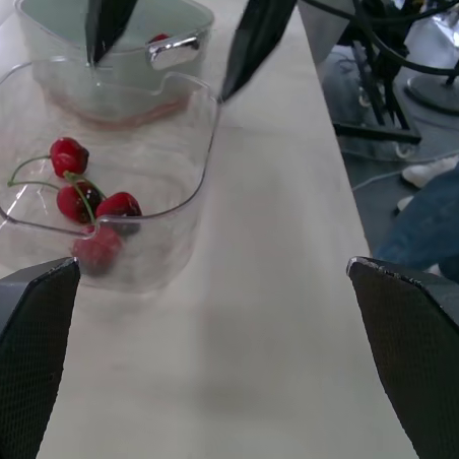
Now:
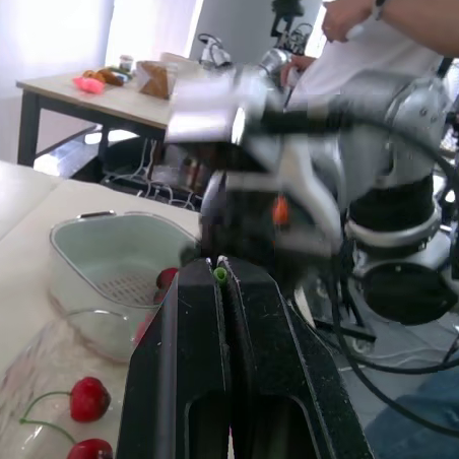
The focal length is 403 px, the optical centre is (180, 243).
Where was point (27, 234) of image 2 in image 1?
[7, 32]
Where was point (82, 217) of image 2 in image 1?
out of view
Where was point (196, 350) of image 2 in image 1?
on the gripper
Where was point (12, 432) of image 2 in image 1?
[3, 190]
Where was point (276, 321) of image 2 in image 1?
on the gripper
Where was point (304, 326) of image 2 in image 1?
on the gripper
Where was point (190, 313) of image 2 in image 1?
on the gripper
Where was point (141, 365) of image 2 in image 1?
on the gripper
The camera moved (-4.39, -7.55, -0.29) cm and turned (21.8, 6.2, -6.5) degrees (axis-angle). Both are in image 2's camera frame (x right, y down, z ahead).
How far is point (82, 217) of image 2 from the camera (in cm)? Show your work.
Same point in image 1: out of view, so can't triangulate
Depth ~ 42.0 cm
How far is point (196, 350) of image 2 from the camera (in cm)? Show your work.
Same point in image 1: it moves with the camera, so can't triangulate
Depth ~ 6.1 cm
